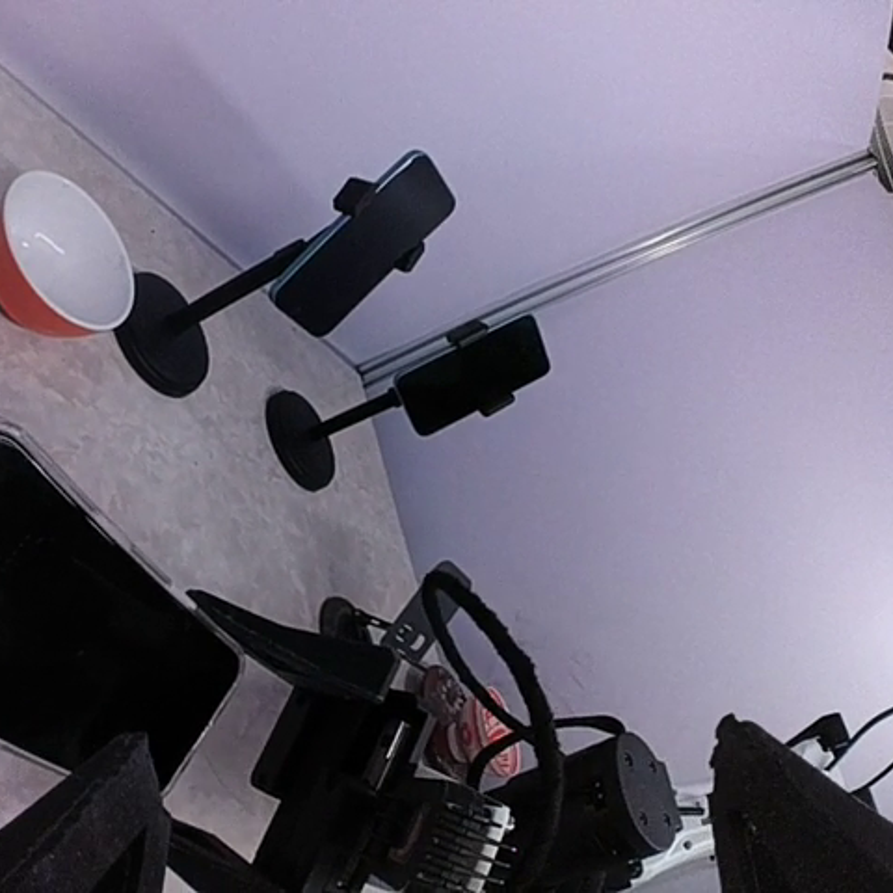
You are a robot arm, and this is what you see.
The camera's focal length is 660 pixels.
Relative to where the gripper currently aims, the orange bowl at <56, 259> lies 25 centimetres left and 3 centimetres up.
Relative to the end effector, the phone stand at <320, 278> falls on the left.
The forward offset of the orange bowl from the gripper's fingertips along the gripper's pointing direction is 34 centimetres.
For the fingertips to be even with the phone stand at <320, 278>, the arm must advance 38 centimetres.
